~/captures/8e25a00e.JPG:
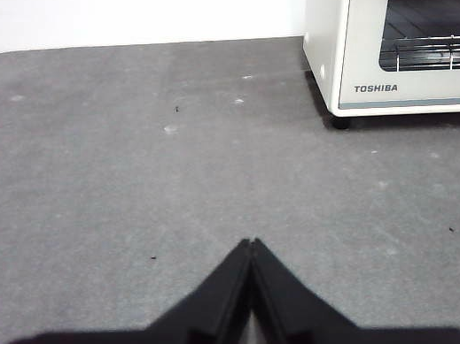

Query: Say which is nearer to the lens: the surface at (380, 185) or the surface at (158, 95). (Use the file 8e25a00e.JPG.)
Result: The surface at (380, 185).
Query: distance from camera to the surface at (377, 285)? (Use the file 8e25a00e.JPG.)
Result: 25.1cm.
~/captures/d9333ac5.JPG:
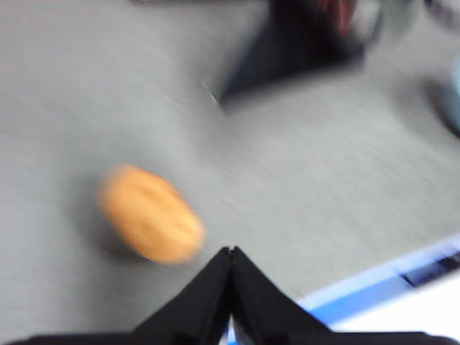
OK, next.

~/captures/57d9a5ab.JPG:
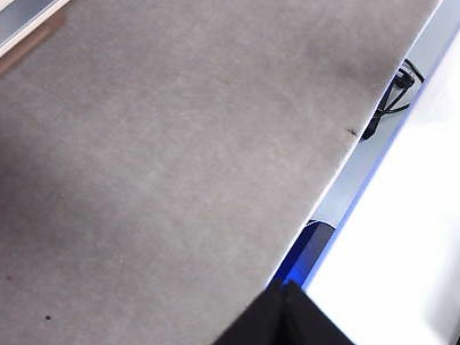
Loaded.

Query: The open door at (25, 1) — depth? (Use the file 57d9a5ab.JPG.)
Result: 36.6cm.
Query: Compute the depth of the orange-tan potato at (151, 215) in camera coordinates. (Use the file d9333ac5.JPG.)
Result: 30.4cm.
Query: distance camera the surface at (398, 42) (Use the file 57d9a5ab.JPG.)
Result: 46.9cm.
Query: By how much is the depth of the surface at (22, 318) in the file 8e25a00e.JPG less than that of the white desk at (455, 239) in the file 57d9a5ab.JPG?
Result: 16.8cm.
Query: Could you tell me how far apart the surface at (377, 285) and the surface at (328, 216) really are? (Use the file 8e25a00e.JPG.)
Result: 7.0cm.
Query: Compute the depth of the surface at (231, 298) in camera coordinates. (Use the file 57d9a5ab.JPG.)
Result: 37.4cm.
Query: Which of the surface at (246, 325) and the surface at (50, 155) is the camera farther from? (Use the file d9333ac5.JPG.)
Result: The surface at (50, 155).
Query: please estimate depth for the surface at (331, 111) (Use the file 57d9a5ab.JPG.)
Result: 43.5cm.
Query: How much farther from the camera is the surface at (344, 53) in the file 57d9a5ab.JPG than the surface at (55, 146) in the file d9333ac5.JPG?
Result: 7.2cm.
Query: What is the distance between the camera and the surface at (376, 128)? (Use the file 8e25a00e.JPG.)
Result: 41.5cm.
